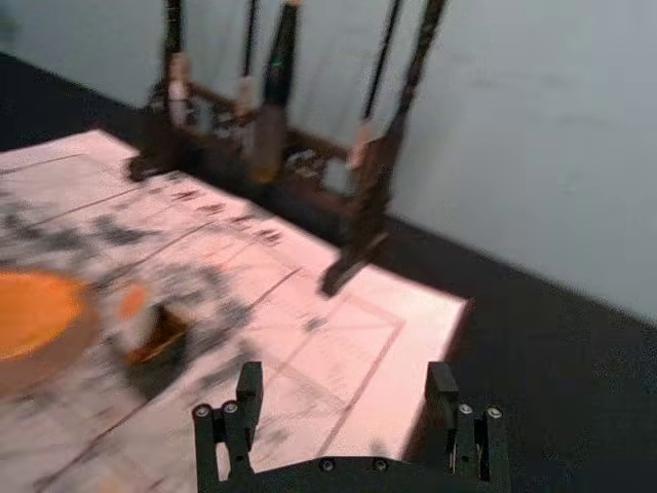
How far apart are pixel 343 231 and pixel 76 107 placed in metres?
0.427

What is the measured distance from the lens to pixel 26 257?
308mm

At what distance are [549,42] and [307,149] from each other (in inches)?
8.96

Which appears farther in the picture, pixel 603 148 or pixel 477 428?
pixel 603 148

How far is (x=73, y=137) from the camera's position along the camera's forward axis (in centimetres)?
47.9

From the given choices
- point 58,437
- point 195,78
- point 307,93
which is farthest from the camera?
point 195,78

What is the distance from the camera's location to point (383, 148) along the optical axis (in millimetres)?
305

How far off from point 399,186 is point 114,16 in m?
0.456

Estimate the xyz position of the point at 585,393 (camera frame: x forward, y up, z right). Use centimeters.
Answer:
(30.3, -11.1, 19.6)

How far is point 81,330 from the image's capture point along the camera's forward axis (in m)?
0.248

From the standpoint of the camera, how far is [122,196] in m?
0.400

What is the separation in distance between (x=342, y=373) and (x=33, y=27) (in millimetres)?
732

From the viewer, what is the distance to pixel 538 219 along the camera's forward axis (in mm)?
407

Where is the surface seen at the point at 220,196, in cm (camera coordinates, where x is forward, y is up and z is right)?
(43.2, 5.4, -11.3)

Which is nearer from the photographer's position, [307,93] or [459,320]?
[459,320]

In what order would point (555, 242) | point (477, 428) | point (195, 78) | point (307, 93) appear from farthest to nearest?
1. point (195, 78)
2. point (307, 93)
3. point (555, 242)
4. point (477, 428)

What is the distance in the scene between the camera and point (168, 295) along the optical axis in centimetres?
30.3

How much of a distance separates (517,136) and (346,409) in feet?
0.985

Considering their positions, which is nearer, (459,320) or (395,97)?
(459,320)

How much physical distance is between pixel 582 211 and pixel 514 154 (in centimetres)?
8.4

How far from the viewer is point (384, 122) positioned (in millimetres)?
440

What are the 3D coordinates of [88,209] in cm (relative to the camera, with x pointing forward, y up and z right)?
(37.2, 3.5, -22.0)

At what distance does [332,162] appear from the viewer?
1.578 ft
